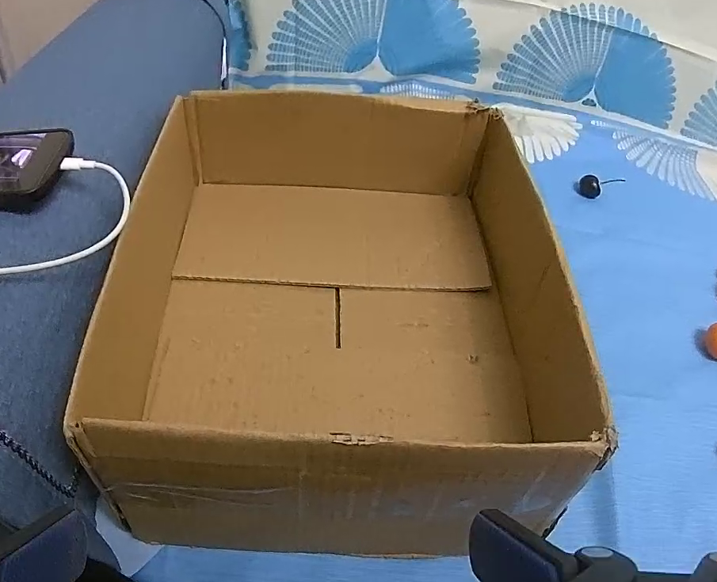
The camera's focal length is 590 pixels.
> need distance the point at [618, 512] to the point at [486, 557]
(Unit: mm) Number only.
314
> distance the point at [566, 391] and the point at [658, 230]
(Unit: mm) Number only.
371
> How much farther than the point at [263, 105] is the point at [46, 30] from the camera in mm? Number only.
388
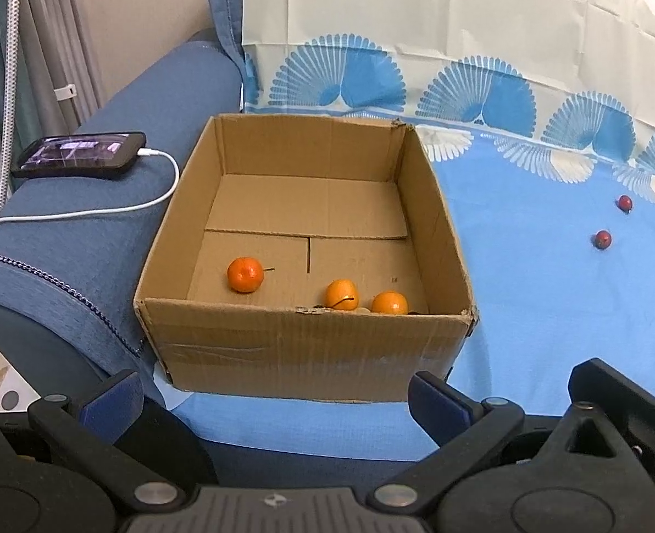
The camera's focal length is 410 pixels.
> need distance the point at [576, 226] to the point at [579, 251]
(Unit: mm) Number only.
66
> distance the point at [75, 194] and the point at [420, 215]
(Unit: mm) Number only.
388
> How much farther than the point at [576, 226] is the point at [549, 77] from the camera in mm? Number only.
96
